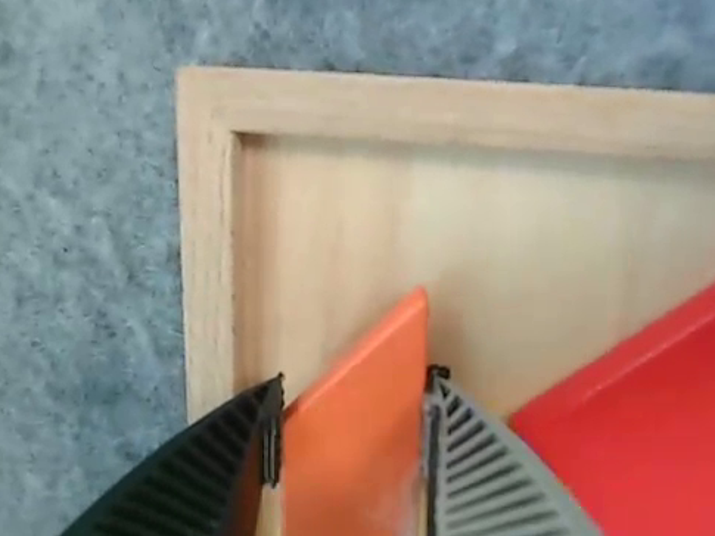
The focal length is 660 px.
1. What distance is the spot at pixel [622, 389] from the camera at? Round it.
Relative to the camera, the spot at pixel [622, 389] sits at a depth of 5 in.
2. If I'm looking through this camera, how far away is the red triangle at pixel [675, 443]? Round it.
The camera is separated from the red triangle at pixel [675, 443] by 5 in.
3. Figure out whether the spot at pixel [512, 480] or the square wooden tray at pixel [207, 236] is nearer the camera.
Looking at the square wooden tray at pixel [207, 236] and the spot at pixel [512, 480], the camera sits closer to the spot at pixel [512, 480].
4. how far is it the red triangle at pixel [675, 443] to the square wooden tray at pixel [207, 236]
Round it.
The red triangle at pixel [675, 443] and the square wooden tray at pixel [207, 236] are 4 in apart.
